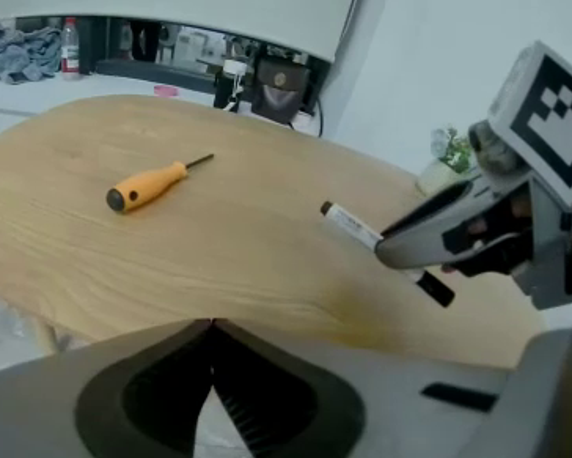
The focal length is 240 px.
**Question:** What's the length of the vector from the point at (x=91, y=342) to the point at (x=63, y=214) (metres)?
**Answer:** 0.117 metres

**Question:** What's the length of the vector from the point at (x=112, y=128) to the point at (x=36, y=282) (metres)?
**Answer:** 0.265 metres

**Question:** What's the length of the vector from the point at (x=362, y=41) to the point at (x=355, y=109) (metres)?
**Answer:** 0.189 metres

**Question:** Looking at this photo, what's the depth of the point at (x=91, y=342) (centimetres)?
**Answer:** 10.2 centimetres

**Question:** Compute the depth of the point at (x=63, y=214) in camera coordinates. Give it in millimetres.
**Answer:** 141 millimetres

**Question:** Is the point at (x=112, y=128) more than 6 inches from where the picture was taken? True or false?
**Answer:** true

